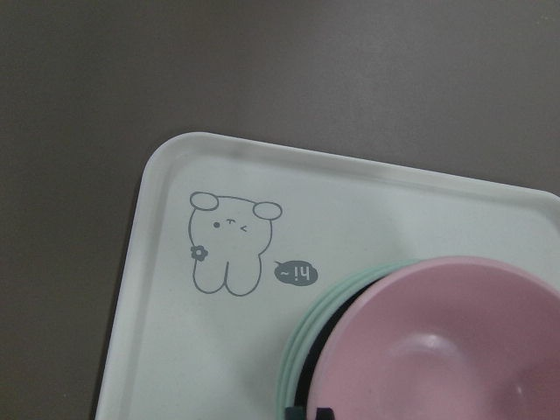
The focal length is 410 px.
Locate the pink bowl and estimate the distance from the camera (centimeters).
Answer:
(446, 341), 21.6 centimeters

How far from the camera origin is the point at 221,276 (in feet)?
0.82

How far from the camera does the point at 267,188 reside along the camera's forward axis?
0.26 meters

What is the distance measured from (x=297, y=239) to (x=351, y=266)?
1.55 inches

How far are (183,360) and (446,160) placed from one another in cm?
22.1

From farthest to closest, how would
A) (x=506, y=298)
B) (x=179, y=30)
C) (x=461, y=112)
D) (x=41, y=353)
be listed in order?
(x=461, y=112)
(x=179, y=30)
(x=41, y=353)
(x=506, y=298)

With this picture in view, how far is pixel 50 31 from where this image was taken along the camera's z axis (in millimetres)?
264

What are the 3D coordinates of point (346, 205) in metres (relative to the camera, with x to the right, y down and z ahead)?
(0.044, -0.004, 0.269)

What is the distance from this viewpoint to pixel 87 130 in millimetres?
255

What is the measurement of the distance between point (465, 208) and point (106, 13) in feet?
0.91

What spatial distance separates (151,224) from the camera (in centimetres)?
24.6

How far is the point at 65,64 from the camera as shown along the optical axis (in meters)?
0.26

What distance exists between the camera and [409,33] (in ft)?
1.00

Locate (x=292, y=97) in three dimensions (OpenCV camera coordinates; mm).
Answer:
(9, -79, 280)

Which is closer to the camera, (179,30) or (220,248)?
(220,248)

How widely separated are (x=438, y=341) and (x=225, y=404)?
0.13 metres

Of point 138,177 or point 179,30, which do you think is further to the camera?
point 179,30

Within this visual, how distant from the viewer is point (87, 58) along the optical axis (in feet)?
0.87
